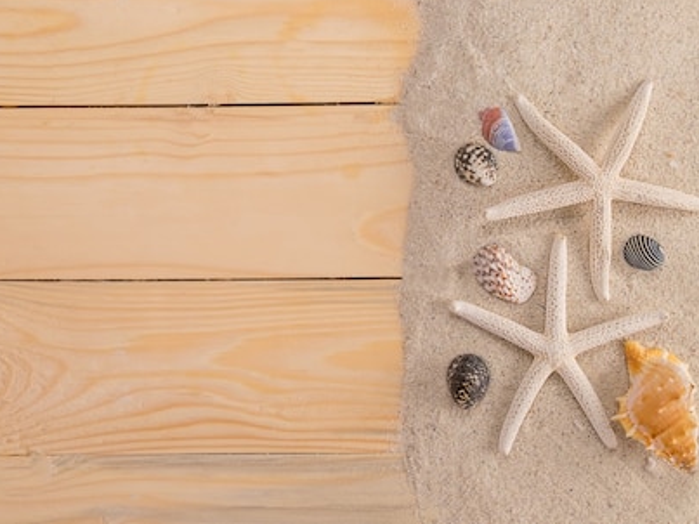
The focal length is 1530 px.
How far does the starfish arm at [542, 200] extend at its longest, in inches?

1.9 inches.

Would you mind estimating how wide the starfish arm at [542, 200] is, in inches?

0.4 inches.

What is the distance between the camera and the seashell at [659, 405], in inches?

26.0 inches.

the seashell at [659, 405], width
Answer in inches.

1.4 inches.

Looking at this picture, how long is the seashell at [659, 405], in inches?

2.3 inches.

